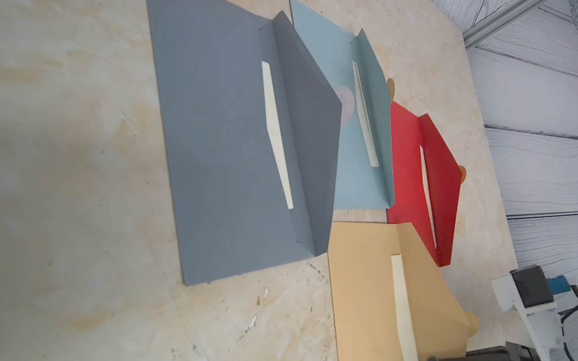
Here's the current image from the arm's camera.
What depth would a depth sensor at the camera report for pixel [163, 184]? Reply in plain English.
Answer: Close to 0.214 meters.
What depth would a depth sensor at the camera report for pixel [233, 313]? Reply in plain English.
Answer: Close to 0.215 meters.
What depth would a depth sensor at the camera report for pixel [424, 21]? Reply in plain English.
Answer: Close to 0.597 meters.
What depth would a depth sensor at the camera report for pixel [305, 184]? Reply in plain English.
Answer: Close to 0.282 meters.
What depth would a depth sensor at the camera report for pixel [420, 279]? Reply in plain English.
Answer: Close to 0.324 meters.
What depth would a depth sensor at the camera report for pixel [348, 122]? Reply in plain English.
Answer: Close to 0.353 meters.
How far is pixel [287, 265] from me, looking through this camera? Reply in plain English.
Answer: About 0.252 meters.
